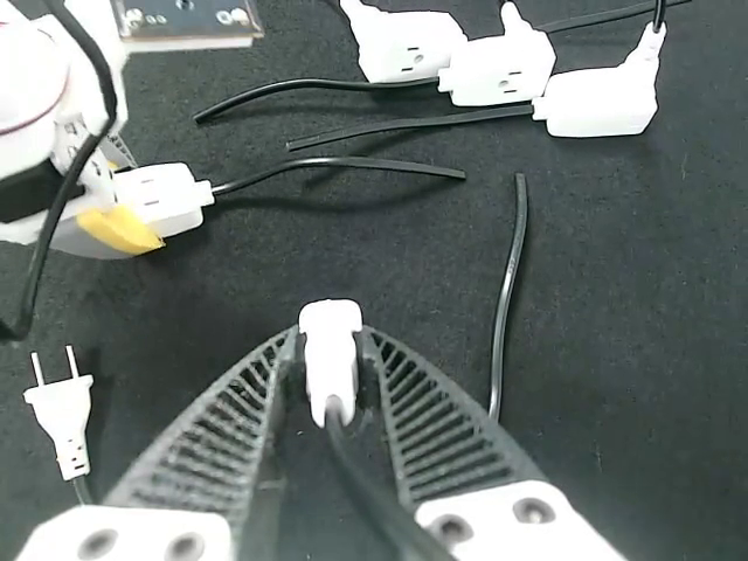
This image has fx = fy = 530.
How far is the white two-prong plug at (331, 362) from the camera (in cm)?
12.5
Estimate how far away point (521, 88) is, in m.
0.272
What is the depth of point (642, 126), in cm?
26.8
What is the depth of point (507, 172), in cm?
26.7
